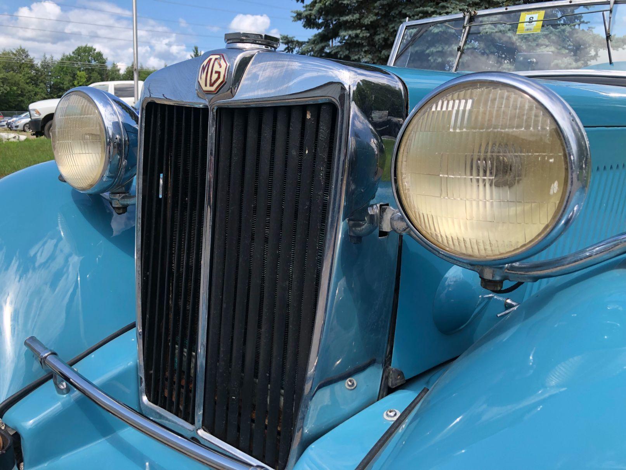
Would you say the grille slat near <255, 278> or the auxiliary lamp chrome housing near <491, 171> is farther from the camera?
The grille slat.

